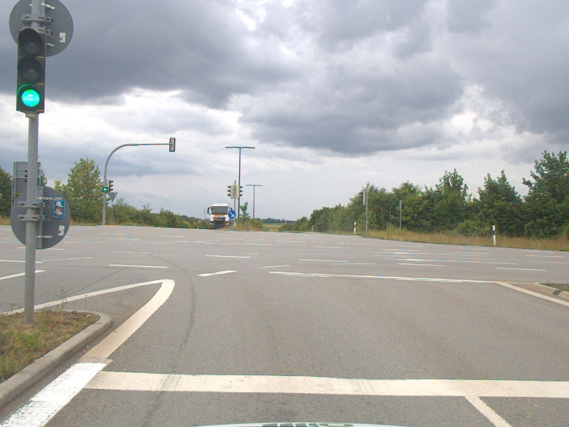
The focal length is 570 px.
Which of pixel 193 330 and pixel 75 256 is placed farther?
pixel 75 256

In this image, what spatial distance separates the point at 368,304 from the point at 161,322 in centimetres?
373

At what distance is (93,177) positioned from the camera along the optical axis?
161 ft

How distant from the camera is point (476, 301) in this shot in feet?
34.3

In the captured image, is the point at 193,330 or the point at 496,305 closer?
the point at 193,330

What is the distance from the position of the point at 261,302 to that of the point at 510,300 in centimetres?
463

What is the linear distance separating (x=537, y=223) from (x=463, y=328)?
37494mm

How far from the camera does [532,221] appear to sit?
4188 cm

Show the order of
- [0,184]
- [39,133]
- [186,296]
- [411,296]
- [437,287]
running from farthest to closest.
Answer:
[0,184]
[437,287]
[411,296]
[186,296]
[39,133]

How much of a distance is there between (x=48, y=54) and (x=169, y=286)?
506cm

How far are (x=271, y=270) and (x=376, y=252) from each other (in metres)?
8.88

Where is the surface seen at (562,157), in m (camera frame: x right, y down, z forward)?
(20.85, -4.03, 43.27)

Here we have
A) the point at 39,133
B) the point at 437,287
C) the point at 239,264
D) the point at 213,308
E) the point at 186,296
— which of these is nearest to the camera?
the point at 39,133

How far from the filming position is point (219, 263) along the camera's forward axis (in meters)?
15.6

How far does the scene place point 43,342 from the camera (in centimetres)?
588

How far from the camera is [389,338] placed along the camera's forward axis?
722 centimetres

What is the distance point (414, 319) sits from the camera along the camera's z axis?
28.1 ft

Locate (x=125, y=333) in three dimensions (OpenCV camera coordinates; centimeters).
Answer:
(-195, 139, 699)

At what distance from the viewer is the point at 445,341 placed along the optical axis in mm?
7031

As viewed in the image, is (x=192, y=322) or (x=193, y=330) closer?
(x=193, y=330)

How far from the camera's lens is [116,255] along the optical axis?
16840mm

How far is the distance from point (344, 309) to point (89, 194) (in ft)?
144

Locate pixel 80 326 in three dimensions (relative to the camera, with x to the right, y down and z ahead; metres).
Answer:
(-2.42, 1.28, 6.82)
